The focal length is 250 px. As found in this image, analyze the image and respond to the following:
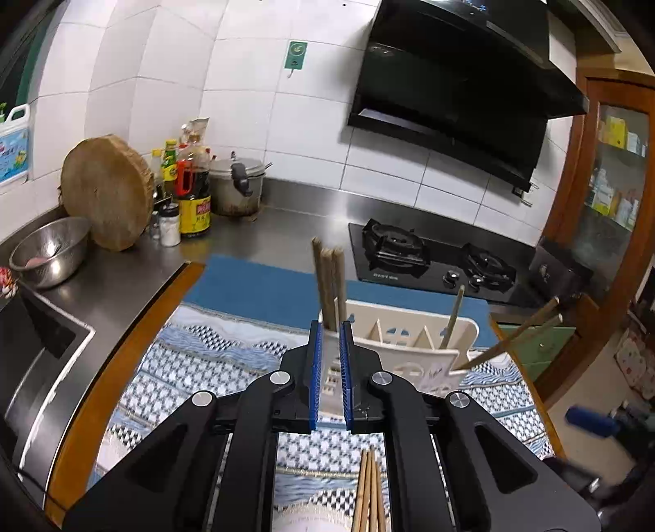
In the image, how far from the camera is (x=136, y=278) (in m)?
0.44

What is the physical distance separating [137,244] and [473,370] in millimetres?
862

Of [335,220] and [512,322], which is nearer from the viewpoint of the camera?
[512,322]

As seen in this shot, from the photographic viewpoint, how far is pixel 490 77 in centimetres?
64.1

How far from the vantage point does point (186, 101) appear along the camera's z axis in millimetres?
685

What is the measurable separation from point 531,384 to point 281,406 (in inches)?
22.58

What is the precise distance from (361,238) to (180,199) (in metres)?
0.61

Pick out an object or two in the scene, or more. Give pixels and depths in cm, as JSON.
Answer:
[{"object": "patterned cloth", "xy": [196, 368], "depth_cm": 29.3}, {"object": "cream utensil holder", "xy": [409, 332], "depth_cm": 28.9}]

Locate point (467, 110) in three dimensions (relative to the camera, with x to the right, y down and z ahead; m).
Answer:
(0.536, -0.604, 0.744)

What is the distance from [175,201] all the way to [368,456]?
703 millimetres

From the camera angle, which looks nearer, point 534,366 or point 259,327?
point 259,327

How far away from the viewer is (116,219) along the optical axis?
0.45 m

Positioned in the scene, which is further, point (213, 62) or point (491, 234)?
point (491, 234)

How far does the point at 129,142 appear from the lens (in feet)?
1.57

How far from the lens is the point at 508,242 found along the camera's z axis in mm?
1070

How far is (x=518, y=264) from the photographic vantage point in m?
1.10

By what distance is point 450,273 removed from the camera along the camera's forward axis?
2.393 ft

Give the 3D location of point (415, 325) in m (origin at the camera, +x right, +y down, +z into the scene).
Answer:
(0.102, 0.074, 0.286)
